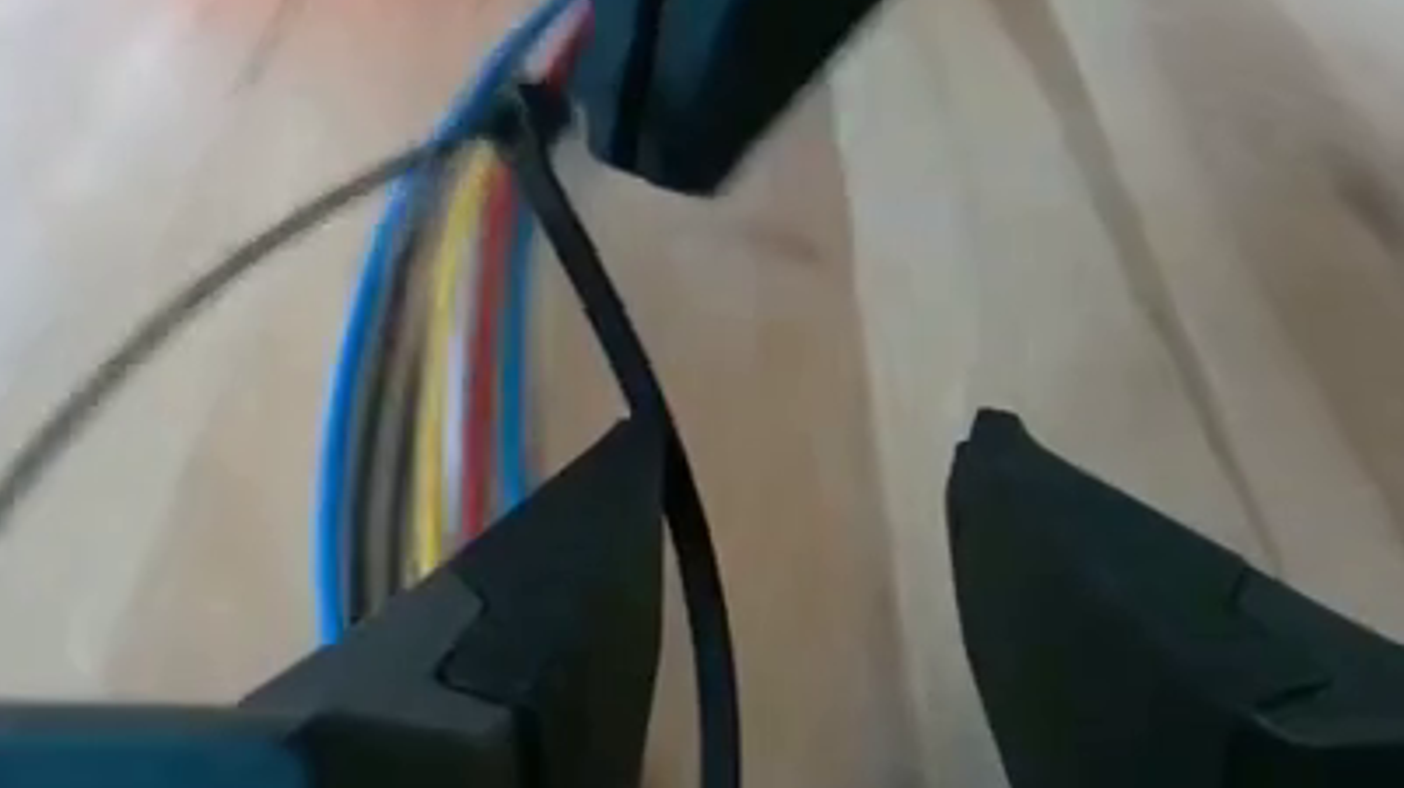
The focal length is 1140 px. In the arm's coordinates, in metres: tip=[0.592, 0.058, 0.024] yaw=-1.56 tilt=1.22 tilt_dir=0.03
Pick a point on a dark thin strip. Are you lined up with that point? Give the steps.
Dark thin strip: pixel (61, 429)
Spot straight below the gripper: (796, 612)
Error right in the image ~ -0.095 m
Error up in the image ~ 0.029 m
Image right, in the arm's axes = (cos(yaw), sin(yaw)) = (cos(-1.56), sin(-1.56)) = (0.011, -1.000)
Image up, in the arm's axes = (-sin(yaw), cos(yaw)) = (1.000, 0.011)
Move = error right * image right + error up * image up = -0.095 * (0.011, -1.000) + 0.029 * (1.000, 0.011) = (0.028, 0.095) m
New position = tip + move = (0.592, 0.058) + (0.028, 0.095) = (0.620, 0.153) m
Length of the move = sqrt(0.028**2 + 0.095**2) = 0.099 m
Lined up (within 0.02 m)? 0.099 >= 0.02, so no
